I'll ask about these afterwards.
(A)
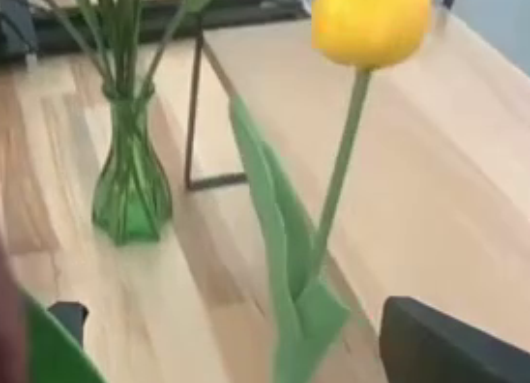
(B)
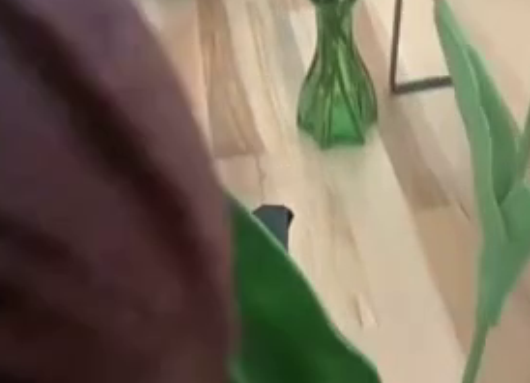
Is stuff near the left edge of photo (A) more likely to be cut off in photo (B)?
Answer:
no
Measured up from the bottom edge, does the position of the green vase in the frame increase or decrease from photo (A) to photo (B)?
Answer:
increase
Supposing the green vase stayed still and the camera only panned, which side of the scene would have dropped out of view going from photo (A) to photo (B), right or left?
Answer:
right
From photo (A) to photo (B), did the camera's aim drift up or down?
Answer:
down
